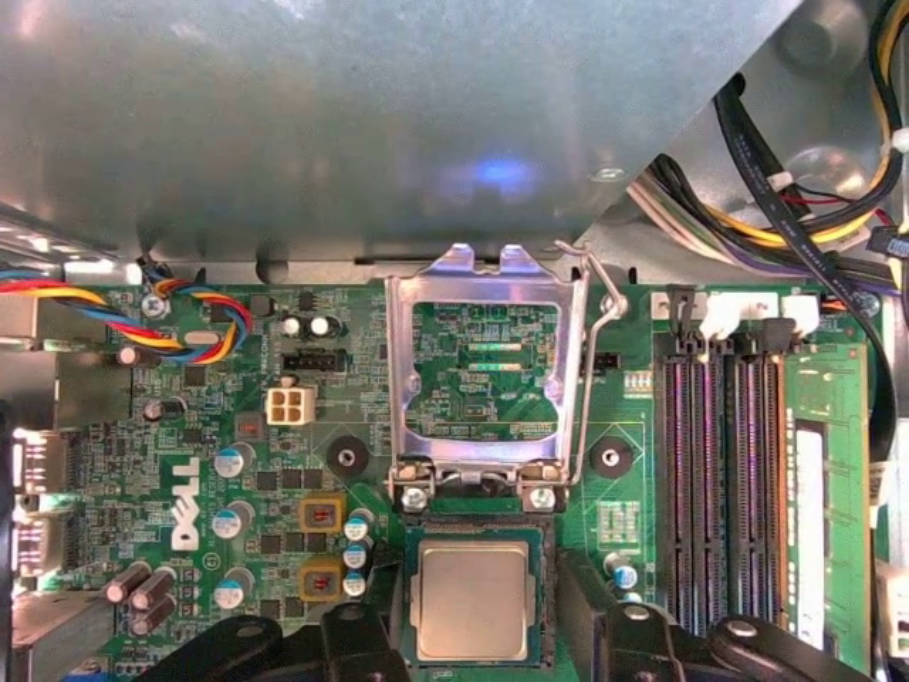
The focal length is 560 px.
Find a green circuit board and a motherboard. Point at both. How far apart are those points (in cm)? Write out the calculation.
Green circuit board: at (485, 355), depth ≈ 16.3 cm
Motherboard: at (250, 489), depth ≈ 16.1 cm
Offset in the image plane ≈ 7.8 cm
Depth offset = 16.3 − 16.1 = 0.2 cm
Straight-line distance = √(offset in the image plane² + depth offset²) = √(7.8² + 0.2²) = 7.8 cm
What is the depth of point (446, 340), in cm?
16.3
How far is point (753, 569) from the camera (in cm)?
15.5
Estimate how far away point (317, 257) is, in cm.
16.8
